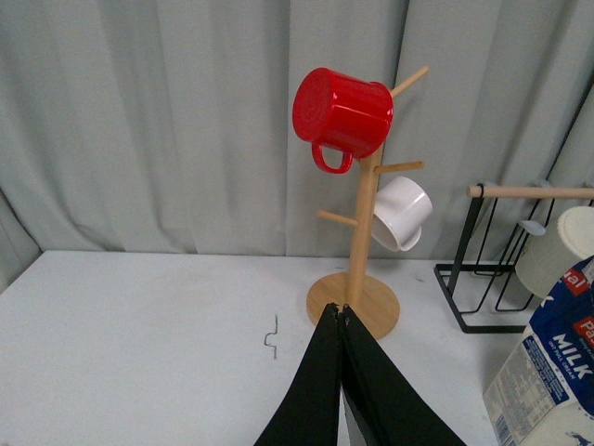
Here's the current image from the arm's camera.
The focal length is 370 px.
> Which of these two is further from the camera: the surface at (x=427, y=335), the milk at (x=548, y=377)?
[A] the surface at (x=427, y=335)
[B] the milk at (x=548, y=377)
[A]
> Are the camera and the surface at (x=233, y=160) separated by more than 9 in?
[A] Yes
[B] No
[A]
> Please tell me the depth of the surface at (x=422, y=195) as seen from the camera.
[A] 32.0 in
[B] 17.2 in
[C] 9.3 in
[B]
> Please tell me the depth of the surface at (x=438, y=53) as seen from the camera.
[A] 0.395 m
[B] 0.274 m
[A]
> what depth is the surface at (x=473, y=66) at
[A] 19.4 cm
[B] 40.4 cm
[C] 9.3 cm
[B]
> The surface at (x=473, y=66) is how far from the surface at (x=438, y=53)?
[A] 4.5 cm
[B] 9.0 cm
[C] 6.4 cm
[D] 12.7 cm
[A]
